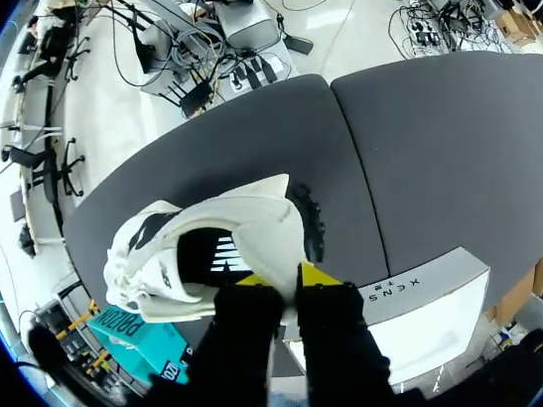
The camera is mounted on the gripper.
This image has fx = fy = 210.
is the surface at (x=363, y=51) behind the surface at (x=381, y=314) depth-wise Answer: Yes.
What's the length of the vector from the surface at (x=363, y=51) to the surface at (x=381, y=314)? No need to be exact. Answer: Best guess: 123 centimeters.
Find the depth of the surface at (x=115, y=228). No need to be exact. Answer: Its depth is about 46 centimeters.
